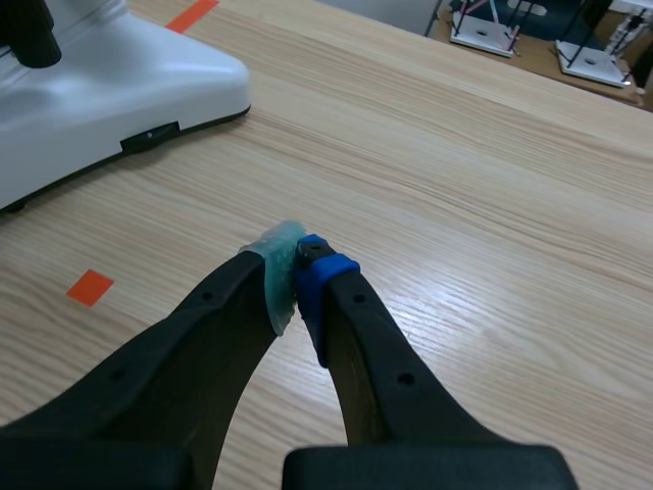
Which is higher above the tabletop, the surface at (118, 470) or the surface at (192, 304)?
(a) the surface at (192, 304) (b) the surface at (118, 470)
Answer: (b) the surface at (118, 470)
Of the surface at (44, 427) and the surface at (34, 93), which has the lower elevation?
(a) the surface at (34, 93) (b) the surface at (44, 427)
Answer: (a) the surface at (34, 93)
